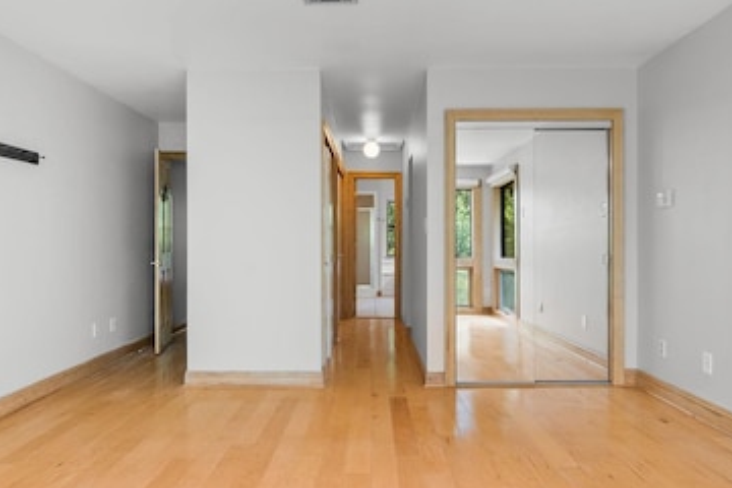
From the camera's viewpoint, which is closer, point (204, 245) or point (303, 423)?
point (303, 423)

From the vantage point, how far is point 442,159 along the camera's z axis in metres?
4.57

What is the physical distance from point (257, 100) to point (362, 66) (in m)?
0.85

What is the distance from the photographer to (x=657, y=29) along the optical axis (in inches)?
147

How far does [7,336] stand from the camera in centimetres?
390

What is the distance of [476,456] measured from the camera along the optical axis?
298 centimetres

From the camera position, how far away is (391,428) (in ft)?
11.4

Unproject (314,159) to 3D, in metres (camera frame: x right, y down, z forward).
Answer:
(-0.39, -0.64, 4.55)

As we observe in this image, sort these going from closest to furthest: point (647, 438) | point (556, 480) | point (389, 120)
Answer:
point (556, 480), point (647, 438), point (389, 120)

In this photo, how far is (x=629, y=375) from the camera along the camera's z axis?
4.50m

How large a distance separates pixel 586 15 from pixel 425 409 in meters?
2.61

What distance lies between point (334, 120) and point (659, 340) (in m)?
3.82

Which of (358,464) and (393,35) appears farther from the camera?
(393,35)

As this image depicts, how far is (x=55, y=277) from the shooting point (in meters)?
4.49

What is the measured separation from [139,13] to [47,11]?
52cm

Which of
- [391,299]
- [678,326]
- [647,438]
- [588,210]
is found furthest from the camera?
[391,299]

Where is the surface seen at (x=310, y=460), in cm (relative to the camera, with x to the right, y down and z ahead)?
(-27, 107, 294)

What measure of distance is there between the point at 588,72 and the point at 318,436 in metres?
3.31

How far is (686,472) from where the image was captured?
277 centimetres

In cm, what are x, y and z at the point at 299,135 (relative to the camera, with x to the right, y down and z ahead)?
(-50, -83, 455)

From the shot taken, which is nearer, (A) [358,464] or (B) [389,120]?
(A) [358,464]

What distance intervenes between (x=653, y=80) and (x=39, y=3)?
4007 mm

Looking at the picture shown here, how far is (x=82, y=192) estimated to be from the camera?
490cm
